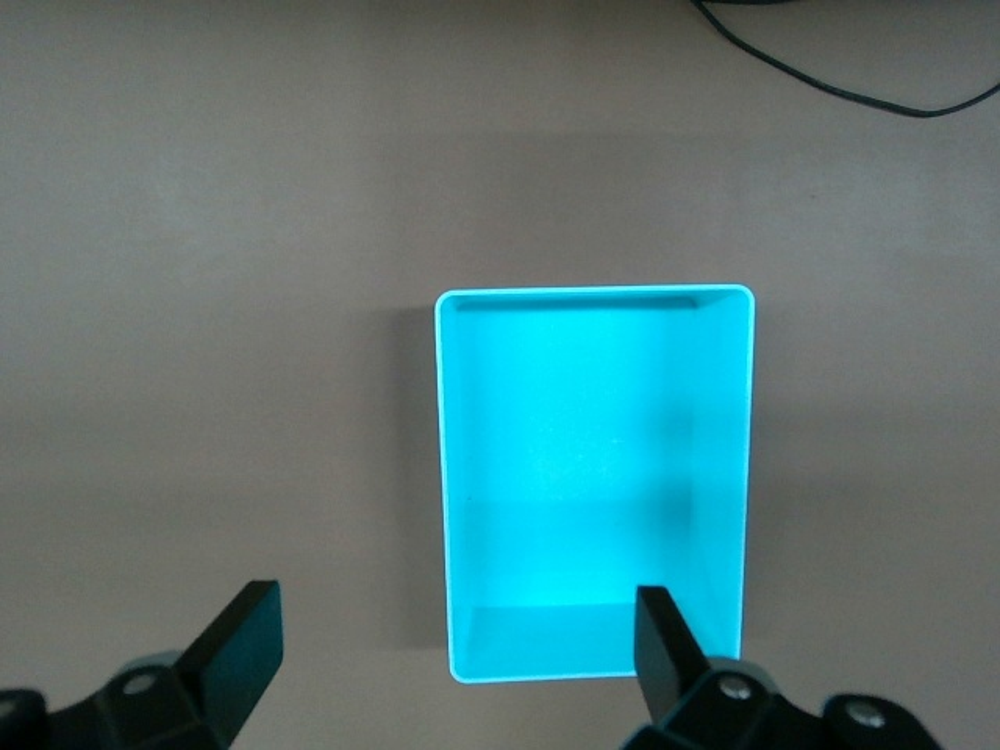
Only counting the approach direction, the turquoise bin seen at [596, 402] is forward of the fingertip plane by 391 mm.
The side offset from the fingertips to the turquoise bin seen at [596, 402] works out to 99 mm right.
